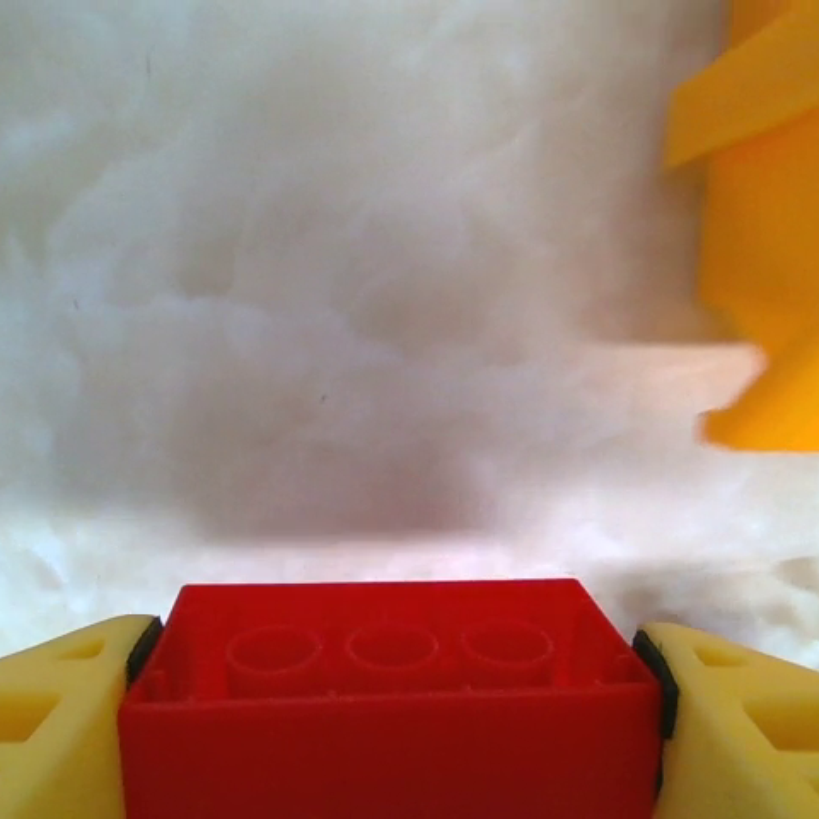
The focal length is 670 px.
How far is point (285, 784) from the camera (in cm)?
7.9
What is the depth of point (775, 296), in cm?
10.4
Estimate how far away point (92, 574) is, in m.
0.130
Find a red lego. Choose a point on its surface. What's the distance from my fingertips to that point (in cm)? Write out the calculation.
Where the fingertips would meet: at (398, 660), depth ~ 9.4 cm
Red lego: at (345, 700), depth ~ 7.9 cm
Ahead = object depth - fingertip depth = 7.9 - 9.4 = -1.5 cm
Right of the fingertips ~ -0.6 cm
Down from the fingertips ~ -0.1 cm
Distance = sqrt(ahead**2 + right**2 + down**2) = sqrt((-1.5)**2 + (-0.6)**2 + (-0.1)**2) = 1.6 cm
